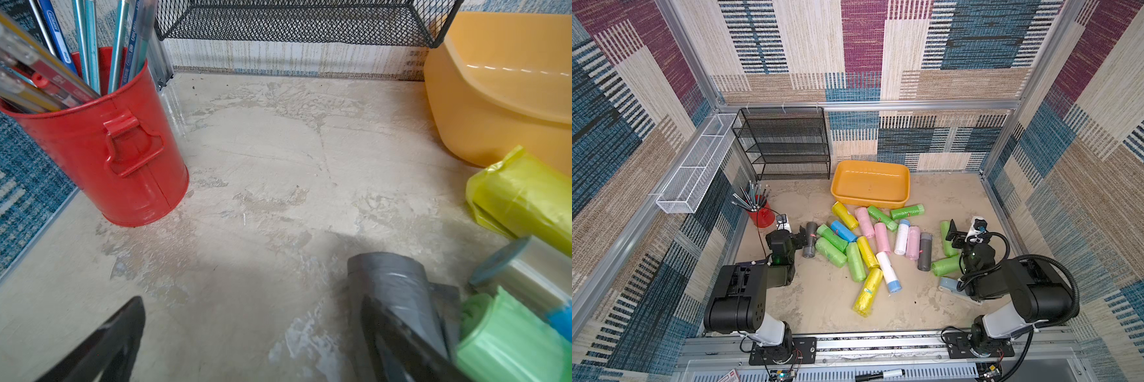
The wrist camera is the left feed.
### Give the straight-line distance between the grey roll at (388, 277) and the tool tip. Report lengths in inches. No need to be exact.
about 3 in

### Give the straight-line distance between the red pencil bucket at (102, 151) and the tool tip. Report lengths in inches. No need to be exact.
about 5 in

